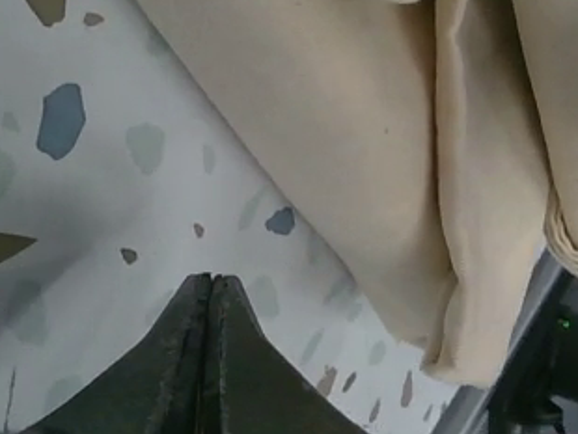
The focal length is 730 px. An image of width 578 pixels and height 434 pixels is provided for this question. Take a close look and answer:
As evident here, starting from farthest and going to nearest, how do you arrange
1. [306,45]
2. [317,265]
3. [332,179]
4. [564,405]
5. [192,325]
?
[564,405] → [317,265] → [332,179] → [306,45] → [192,325]

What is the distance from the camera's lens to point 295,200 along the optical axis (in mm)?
195

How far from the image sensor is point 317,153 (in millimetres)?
161

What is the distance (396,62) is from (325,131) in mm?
21

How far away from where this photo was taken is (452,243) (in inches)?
7.37

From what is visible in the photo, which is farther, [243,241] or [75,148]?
[243,241]

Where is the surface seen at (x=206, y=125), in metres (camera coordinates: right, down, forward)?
(-0.021, -0.024, 0.185)

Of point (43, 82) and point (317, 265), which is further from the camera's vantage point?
point (317, 265)

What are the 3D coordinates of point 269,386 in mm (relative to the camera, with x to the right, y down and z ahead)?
(-2, 20, 89)

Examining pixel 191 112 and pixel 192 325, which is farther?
pixel 191 112

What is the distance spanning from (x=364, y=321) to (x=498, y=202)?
0.349 feet

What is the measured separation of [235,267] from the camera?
0.21 m

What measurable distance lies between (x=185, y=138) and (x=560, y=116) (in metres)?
0.10

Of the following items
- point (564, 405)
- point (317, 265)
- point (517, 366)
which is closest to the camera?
point (317, 265)

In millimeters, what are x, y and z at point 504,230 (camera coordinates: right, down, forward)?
(62, 3, 213)

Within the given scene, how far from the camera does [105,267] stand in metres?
0.17

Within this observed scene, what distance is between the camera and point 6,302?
0.480 ft

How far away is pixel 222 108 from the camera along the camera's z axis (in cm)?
16.8

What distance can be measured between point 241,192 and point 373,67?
0.07 metres

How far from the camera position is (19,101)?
136 mm

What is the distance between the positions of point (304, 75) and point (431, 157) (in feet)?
0.17

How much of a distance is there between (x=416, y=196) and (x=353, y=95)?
0.04 meters

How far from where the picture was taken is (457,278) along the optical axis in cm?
19.6
